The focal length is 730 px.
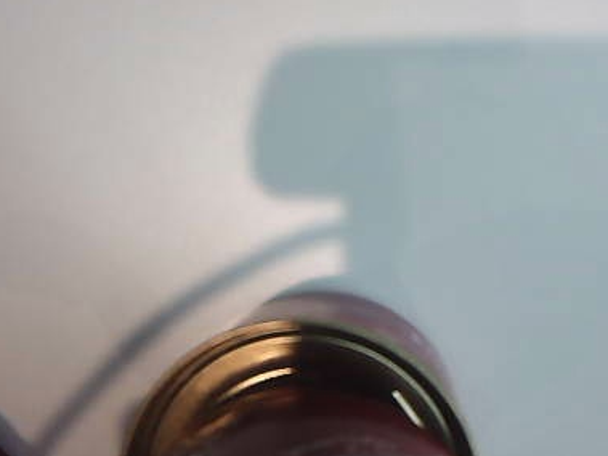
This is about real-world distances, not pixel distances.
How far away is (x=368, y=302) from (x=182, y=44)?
0.194 ft

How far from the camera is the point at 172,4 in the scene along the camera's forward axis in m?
0.141

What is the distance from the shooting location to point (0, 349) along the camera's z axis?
14.9cm

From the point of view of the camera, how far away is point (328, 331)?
0.113 metres

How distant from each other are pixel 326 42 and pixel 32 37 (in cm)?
5.5

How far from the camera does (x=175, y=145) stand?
5.61 inches

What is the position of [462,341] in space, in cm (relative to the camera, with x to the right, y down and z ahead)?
(3.1, 2.2, 13.7)

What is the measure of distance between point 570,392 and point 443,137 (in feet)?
0.180

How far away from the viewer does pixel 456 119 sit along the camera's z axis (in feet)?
0.443

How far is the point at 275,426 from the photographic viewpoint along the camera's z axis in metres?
0.092

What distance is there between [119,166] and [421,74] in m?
0.059

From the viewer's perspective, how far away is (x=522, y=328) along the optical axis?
5.35 inches

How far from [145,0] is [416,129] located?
55 millimetres

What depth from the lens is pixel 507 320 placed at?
0.446 feet

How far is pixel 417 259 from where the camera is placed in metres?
0.138

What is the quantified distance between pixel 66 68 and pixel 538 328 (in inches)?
3.99

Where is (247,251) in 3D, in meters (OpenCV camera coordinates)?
(-0.011, 0.005, 0.142)

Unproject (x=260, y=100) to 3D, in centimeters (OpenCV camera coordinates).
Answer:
(-0.8, -2.4, 14.0)
